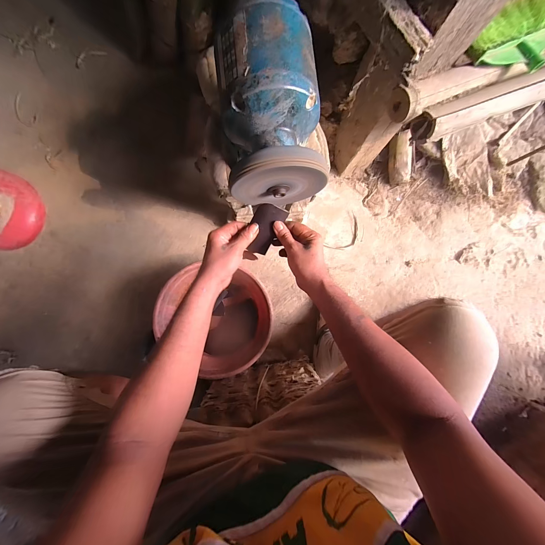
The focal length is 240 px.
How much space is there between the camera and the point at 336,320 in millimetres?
359

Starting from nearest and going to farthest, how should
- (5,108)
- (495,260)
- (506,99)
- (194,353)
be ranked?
(194,353) → (506,99) → (5,108) → (495,260)

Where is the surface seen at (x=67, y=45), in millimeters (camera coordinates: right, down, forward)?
(-635, -703, 754)

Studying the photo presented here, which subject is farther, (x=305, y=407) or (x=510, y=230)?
(x=510, y=230)

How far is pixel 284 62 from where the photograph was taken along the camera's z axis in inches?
11.76

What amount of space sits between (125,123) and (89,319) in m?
0.61

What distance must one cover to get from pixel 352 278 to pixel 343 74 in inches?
22.34

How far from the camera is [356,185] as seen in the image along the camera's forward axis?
848mm

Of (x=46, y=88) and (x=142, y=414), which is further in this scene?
(x=46, y=88)

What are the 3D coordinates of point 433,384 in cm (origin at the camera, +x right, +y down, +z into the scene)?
(18.5, 12.8, 27.9)

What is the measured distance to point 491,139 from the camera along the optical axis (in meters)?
0.79

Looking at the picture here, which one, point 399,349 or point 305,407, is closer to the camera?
point 399,349

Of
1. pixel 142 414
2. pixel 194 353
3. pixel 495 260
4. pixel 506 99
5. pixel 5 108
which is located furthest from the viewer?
pixel 495 260

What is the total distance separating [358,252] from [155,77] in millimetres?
827

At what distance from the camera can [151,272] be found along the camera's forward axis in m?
0.76

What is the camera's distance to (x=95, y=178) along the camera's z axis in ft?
2.45

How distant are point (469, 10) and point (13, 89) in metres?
1.13

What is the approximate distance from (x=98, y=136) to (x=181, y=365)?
2.595 ft

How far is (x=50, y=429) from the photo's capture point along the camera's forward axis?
32.9cm

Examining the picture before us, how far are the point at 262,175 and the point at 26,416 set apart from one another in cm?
44.6

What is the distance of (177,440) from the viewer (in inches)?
14.91

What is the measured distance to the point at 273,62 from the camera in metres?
0.30

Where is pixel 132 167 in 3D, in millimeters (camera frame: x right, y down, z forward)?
(-430, -322, 747)
